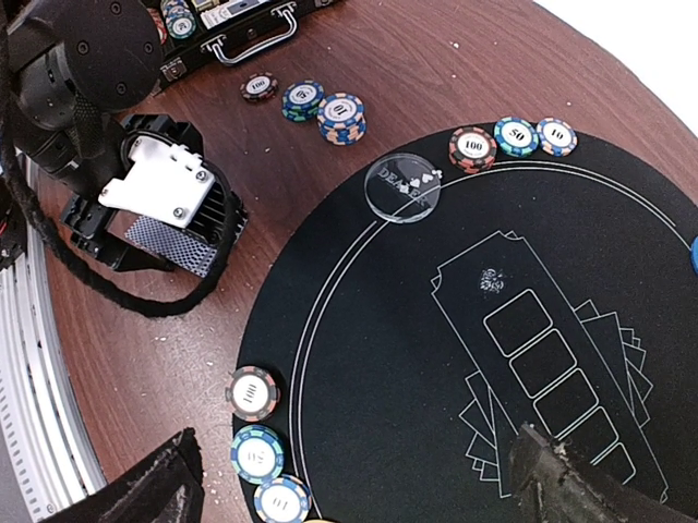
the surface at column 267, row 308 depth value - 27.2 cm
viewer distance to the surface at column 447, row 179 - 29.1 cm
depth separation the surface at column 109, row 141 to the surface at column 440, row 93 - 14.5 cm
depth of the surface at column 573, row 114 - 30.5 cm
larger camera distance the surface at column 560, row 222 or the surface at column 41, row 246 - The surface at column 41, row 246
